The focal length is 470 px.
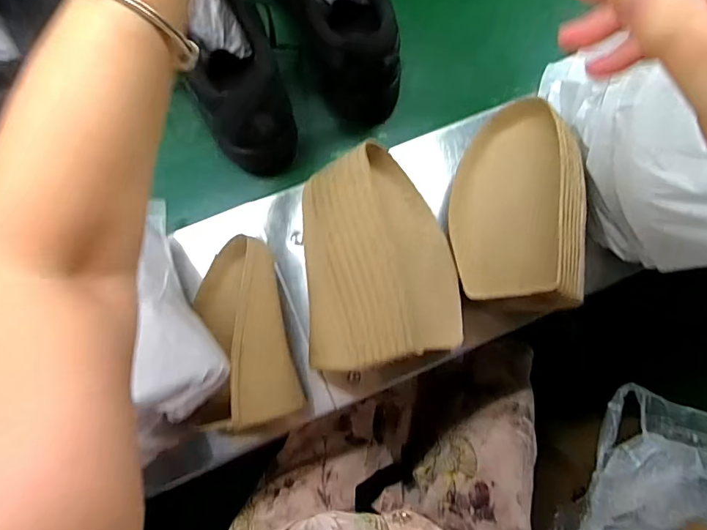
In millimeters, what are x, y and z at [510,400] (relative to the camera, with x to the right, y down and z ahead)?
(233, 200, 680)

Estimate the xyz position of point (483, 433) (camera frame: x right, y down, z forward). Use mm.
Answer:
(187, 239, 655)

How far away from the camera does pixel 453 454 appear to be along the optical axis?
0.668m

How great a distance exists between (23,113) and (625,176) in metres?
0.448

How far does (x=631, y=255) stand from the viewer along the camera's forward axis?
0.471 meters

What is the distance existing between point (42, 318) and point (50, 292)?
1.3 centimetres

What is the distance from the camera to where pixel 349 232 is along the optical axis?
394mm

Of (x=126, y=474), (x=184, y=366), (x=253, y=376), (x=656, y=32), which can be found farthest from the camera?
(x=253, y=376)

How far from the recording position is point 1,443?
0.611 feet

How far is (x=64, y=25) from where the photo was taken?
0.760 feet

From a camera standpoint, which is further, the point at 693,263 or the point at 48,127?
the point at 693,263

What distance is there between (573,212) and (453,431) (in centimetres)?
40.7

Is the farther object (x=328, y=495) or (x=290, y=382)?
(x=328, y=495)

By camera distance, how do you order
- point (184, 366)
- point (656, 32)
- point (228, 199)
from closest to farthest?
point (656, 32), point (184, 366), point (228, 199)

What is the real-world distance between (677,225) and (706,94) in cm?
30.3

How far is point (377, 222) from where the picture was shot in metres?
0.382

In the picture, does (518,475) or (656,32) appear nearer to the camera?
(656,32)

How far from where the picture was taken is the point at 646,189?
1.337 ft

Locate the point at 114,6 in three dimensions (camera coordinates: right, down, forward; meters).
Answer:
(-0.116, -0.127, 0.235)

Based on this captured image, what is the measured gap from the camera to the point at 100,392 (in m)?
0.218

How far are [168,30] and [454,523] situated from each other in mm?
618

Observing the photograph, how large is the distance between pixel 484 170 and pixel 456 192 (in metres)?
0.036

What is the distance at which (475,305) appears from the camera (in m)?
0.488
